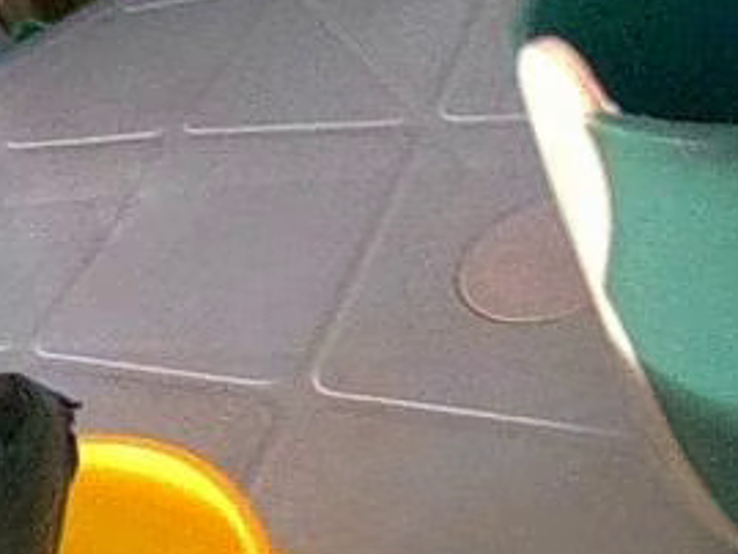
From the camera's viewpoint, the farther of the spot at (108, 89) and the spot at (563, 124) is the spot at (108, 89).
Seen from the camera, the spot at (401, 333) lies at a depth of 25.9 centimetres.
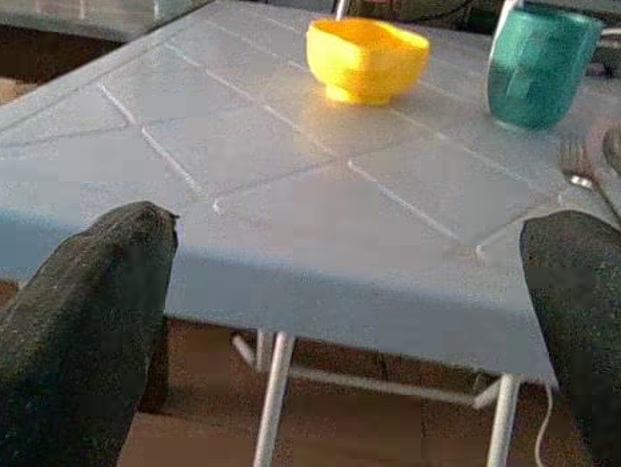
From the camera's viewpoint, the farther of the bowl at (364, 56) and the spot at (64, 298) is the bowl at (364, 56).
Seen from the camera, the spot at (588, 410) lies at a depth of 8.3 centimetres.
